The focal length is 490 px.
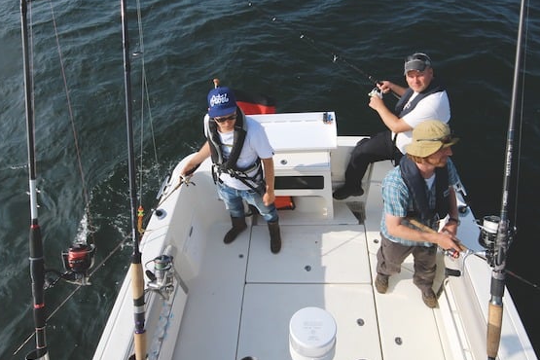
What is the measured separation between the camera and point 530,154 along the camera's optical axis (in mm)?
6403

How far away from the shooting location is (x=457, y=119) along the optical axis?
7.04 metres

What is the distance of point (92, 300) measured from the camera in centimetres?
530

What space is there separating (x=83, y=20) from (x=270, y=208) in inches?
332

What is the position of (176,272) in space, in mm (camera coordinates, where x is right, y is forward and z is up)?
(-711, 3750, -707)

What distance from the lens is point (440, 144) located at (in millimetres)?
2510

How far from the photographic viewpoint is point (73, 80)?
28.8 ft

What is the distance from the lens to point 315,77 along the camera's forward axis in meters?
8.30

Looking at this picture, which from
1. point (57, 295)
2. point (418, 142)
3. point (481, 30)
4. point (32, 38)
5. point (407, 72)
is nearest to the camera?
point (418, 142)

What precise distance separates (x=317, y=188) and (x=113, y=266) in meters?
2.75

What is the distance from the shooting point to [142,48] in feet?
30.5

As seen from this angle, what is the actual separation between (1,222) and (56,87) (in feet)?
10.8

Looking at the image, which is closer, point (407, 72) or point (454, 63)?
point (407, 72)

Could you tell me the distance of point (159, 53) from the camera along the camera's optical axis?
30.3ft

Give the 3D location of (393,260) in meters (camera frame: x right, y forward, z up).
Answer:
(0.84, 3.34, -0.55)

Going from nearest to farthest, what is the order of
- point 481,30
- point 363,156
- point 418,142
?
point 418,142 < point 363,156 < point 481,30

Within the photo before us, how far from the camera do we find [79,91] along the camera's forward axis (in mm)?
8487

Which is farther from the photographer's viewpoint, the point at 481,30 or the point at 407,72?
the point at 481,30

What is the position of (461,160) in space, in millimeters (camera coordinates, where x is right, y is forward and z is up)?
(2556, 6486, 268)

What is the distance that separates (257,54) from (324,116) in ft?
15.8

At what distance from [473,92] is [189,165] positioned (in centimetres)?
521

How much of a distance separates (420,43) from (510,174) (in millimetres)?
6640

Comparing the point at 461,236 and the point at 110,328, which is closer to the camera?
the point at 110,328
